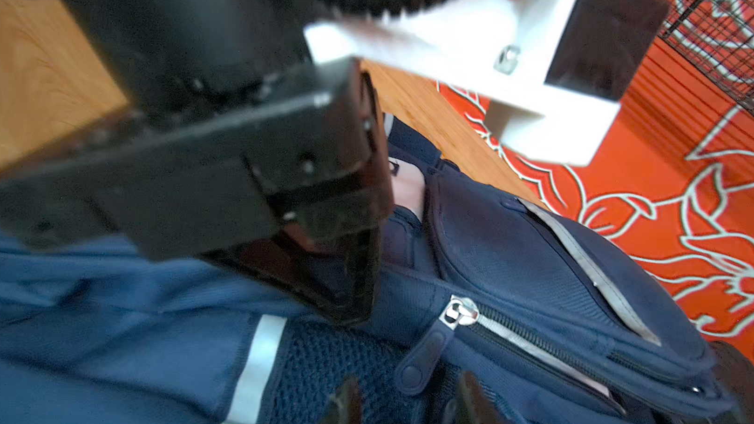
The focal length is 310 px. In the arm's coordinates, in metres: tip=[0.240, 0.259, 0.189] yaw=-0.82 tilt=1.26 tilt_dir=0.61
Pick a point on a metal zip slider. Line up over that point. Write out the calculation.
Metal zip slider: at (413, 372)
Where the gripper would land: (365, 414)
Error right in the picture ≈ 0.014 m
Error up in the picture ≈ 0.013 m
Picture right, in the arm's axes = (cos(yaw), sin(yaw)) = (cos(-0.82), sin(-0.82)) = (0.682, -0.731)
Picture up, in the arm's axes = (-sin(yaw), cos(yaw)) = (0.731, 0.682)
Move = error right * picture right + error up * picture up = 0.014 * (0.682, -0.731) + 0.013 * (0.731, 0.682) = (0.019, -0.001) m
New position = tip + move = (0.240, 0.259) + (0.019, -0.001) = (0.259, 0.258) m
Distance to move = sqrt(0.019^2 + (-0.001)^2) = 0.019 m
Lined up before moving (within 0.02 m)? 0.019 < 0.02, so yes
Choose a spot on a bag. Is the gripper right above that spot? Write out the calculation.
Bag: at (155, 377)
Where the gripper would land: (365, 414)
Error right in the picture ≈ -0.074 m
Error up in the picture ≈ 0.007 m
Picture right, in the arm's axes = (cos(yaw), sin(yaw)) = (cos(-0.82), sin(-0.82)) = (0.682, -0.731)
Picture up, in the arm's axes = (-sin(yaw), cos(yaw)) = (0.731, 0.682)
Move = error right * picture right + error up * picture up = -0.074 * (0.682, -0.731) + 0.007 * (0.731, 0.682) = (-0.045, 0.059) m
New position = tip + move = (0.240, 0.259) + (-0.045, 0.059) = (0.195, 0.318) m
Distance to move = sqrt((-0.045)^2 + 0.059^2) = 0.074 m
Lined up (within 0.02 m)? 0.074 >= 0.02, so no
